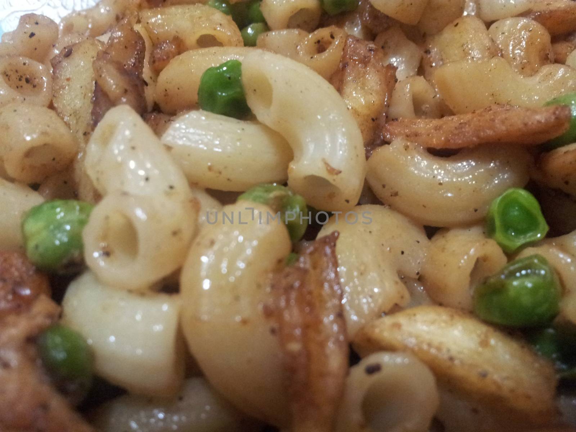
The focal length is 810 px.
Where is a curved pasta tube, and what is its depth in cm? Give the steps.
Pixel: (237, 309)
Edge pixels: (229, 207), (247, 412)
Span in the image = sqrt((247 - 229)**2 + (412 - 207)**2) = 206 px
Physical span ~ 2.1 cm
Depth = focal length * physical span / span in the image = 810 * 2.1 / 206 = 8.3 cm
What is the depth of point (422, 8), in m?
0.118
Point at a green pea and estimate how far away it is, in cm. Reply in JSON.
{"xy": [520, 293], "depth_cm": 8.7}
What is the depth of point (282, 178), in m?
0.099
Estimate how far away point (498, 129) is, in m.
0.095
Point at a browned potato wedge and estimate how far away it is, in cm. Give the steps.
Pixel: (469, 359)
Edge pixels: (373, 321), (552, 397)
Span in the image = sqrt((552 - 373)**2 + (397 - 321)**2) = 194 px
Physical span ~ 2.0 cm
Depth = focal length * physical span / span in the image = 810 * 2.0 / 194 = 8.4 cm
